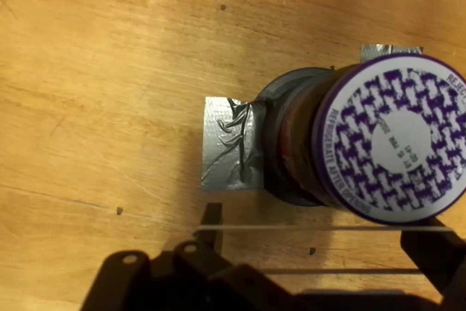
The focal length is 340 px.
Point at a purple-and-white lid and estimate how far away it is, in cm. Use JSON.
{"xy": [398, 135], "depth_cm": 12.3}
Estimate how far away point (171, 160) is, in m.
0.254
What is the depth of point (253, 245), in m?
0.263
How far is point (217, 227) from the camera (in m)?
0.135
